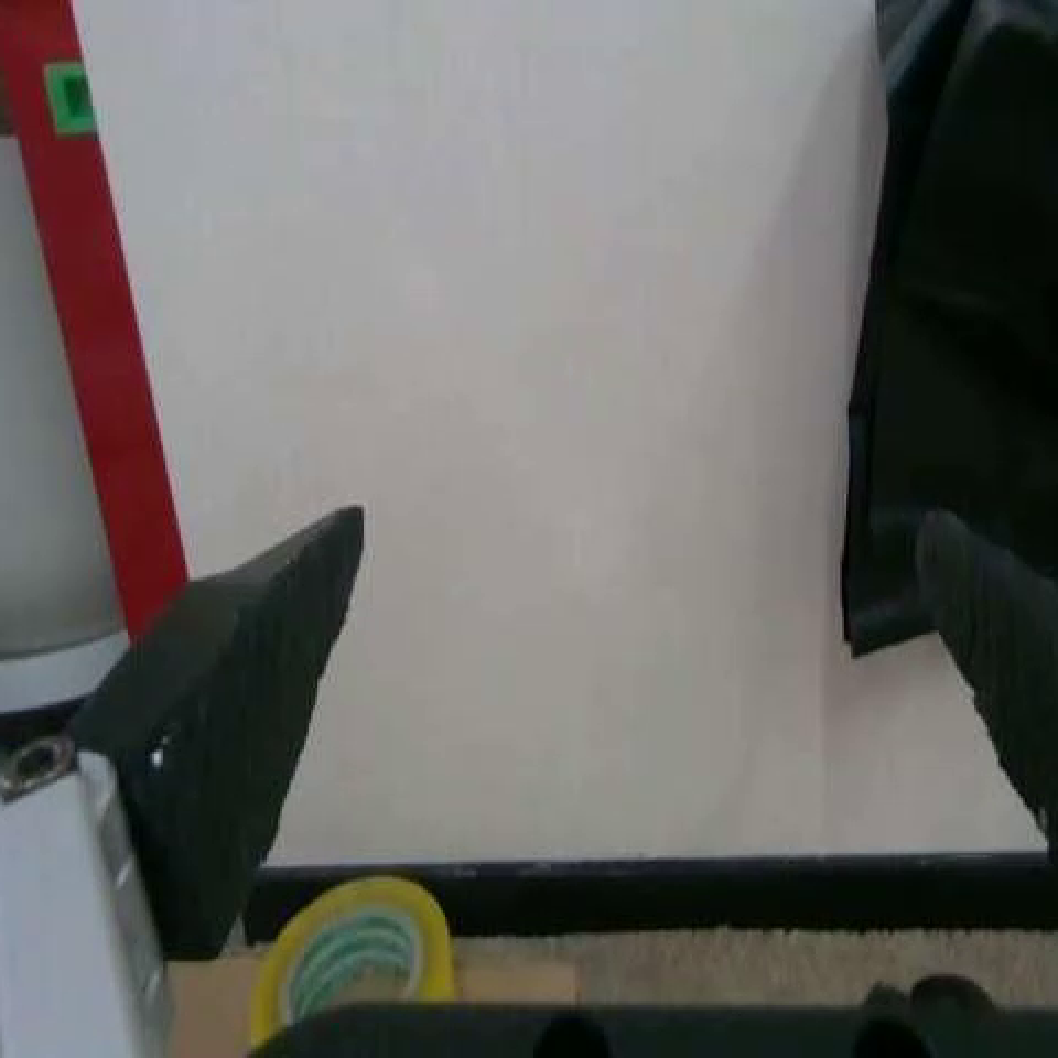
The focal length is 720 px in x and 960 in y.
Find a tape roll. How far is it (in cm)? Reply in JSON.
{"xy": [369, 926], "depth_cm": 46.3}
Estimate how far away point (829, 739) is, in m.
0.523
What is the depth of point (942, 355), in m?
0.384
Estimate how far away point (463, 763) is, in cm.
54.3
